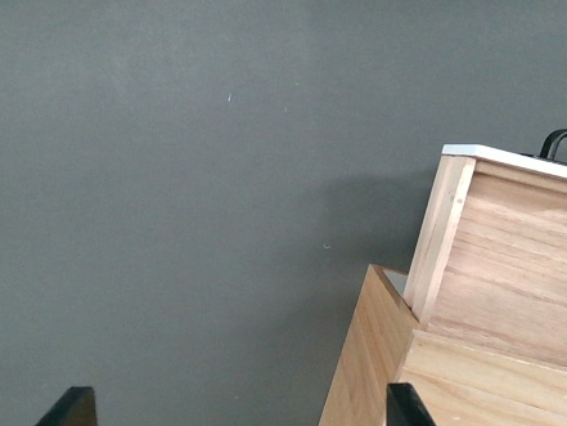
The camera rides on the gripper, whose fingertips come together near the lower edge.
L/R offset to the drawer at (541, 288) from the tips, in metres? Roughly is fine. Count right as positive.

0.26

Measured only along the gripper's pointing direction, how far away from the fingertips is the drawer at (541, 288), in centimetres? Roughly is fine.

30

